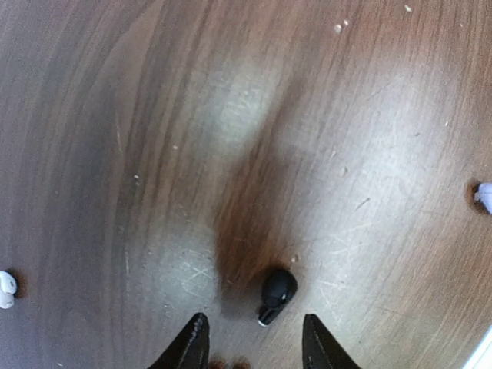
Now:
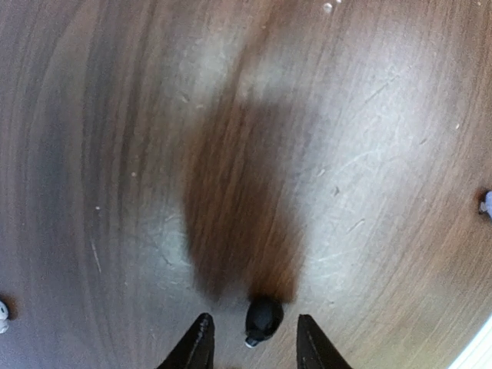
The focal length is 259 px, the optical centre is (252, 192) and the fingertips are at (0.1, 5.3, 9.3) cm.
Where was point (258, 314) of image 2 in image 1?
[273, 285]
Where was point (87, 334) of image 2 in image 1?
[96, 312]
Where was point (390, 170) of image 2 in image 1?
[390, 156]
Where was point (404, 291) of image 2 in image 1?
[410, 277]
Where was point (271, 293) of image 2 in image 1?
[287, 266]
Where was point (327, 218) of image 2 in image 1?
[337, 195]
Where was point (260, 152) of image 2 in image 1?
[284, 134]
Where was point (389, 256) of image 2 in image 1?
[393, 237]
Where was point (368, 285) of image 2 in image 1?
[375, 266]
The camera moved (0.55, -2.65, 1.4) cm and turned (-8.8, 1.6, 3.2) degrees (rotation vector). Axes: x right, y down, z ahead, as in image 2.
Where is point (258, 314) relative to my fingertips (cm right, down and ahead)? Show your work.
Match in image 1: (273, 285)
Lens distortion: large, but it mostly cancels out here
Corrected for the turn = (273, 285) rotated by (8.8, -1.6, -3.2) degrees = (269, 241)
Shift in y = 241 − 314 = -73 px
Pixels from centre = 241 − 192 = 49 px
Depth = (focal length × move down − pixels from centre × move ahead) / shift = (259 × (-2.65) − 49 × 1.4) / (-73) = (-686.35 − 68.6) / (-73) = -754.95 / (-73) = 10.3 cm
Right of the camera ≈ 0.2 cm
Down from the camera ≈ 5.3 cm
From the fingertips = (right, down, depth) − fingertips = (0.2, 5.3, 10.3) − (0.1, 5.3, 9.3) = (0.1, 0.0, 1.0) cm
Would closing now pinch that exact spot? maybe
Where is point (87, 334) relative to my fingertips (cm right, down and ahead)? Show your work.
Match in image 1: (96, 312)
Lens distortion: too large to triangulate
Estimated depth ≈ 11.3 cm
Right of the camera ≈ -9.5 cm
Down from the camera ≈ 8.2 cm
From the fingertips = (right, down, depth) − fingertips = (-9.5, 8.2, 11.3) − (0.1, 5.3, 9.3) = (-9.6, 2.9, 2.0) cm
Would closing now pinch that exact spot? no
